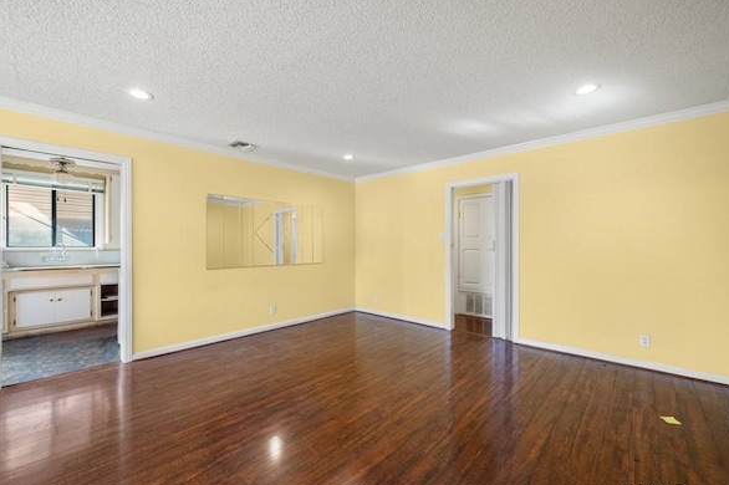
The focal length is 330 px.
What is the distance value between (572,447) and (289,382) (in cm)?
219

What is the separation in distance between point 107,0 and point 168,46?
1.31 feet

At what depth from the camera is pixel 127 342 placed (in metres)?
3.39

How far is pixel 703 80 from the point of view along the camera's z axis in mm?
2525

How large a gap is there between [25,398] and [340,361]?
2.65 metres

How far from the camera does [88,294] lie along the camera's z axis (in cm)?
479

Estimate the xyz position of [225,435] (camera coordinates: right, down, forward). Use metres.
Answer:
(-0.92, 1.28, 2.18)

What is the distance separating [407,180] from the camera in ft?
17.6

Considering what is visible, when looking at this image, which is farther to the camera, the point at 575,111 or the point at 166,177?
the point at 166,177

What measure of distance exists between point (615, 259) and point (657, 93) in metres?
1.61

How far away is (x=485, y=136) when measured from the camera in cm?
380

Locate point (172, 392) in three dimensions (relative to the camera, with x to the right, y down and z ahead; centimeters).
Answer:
(-164, 128, 280)

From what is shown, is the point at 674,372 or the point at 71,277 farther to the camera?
the point at 71,277

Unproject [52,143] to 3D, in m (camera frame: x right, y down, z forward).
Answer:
(-2.88, -0.92, 2.99)

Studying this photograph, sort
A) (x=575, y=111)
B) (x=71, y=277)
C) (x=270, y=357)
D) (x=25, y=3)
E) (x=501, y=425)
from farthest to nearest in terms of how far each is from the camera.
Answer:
(x=71, y=277)
(x=270, y=357)
(x=575, y=111)
(x=501, y=425)
(x=25, y=3)

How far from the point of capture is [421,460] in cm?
195

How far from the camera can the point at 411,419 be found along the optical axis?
2.41 meters

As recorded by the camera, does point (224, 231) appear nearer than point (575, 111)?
No

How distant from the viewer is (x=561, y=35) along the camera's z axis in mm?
1939

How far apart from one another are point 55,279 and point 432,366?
5143 millimetres

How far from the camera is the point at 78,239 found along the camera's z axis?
5179mm

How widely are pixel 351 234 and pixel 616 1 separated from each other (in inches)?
189

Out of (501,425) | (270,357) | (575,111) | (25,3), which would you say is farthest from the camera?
(270,357)
